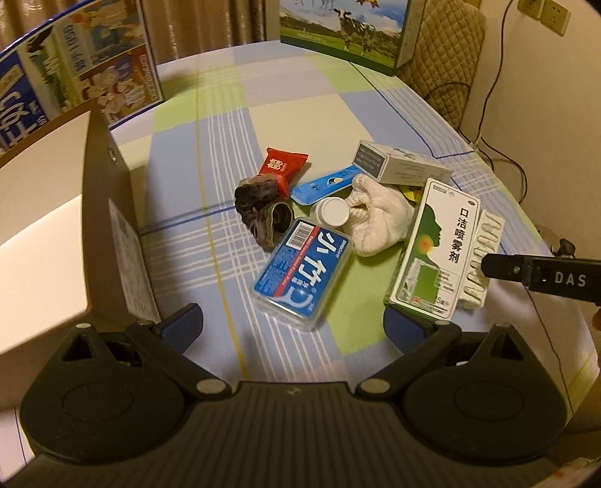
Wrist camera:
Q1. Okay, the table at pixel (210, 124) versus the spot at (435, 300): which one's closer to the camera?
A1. The spot at (435, 300).

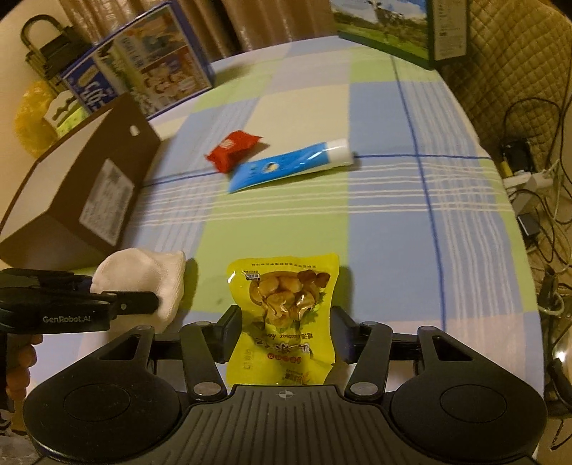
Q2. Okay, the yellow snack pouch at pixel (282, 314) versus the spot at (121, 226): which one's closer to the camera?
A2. The yellow snack pouch at pixel (282, 314).

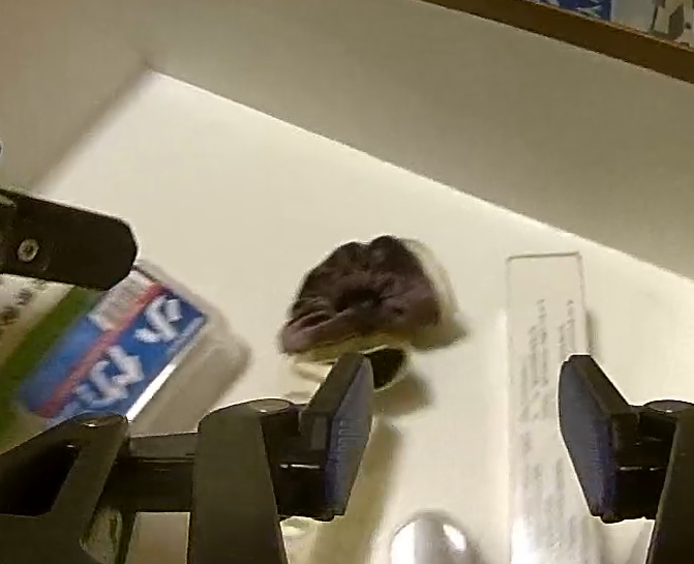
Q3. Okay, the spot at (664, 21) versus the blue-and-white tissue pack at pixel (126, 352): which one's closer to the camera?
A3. The blue-and-white tissue pack at pixel (126, 352).

